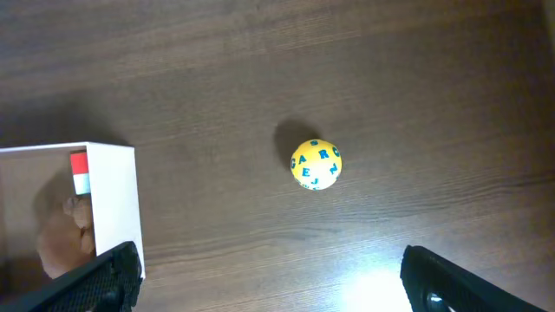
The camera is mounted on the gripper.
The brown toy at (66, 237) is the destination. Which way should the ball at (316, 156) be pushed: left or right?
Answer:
left
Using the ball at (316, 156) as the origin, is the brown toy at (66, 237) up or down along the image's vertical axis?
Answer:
down
